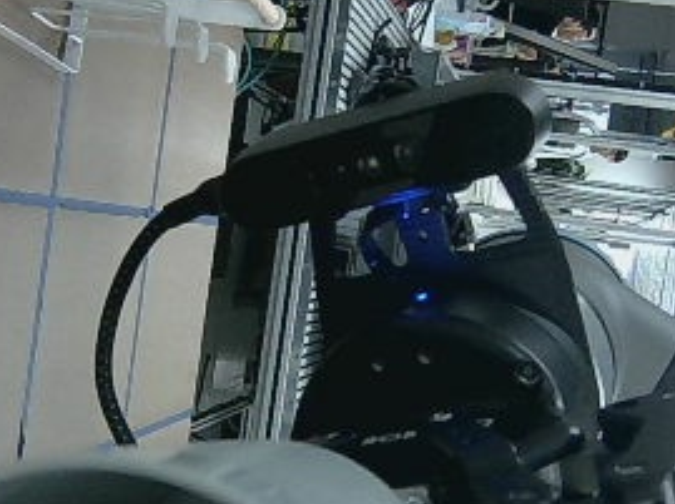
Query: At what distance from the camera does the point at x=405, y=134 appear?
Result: 27.7 cm
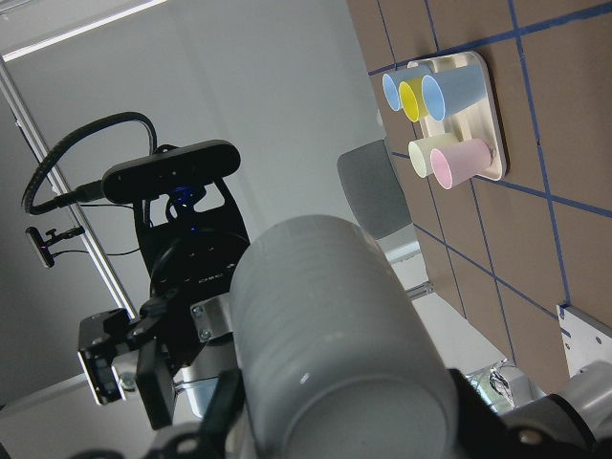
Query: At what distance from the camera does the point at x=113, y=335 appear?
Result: 22.2 cm
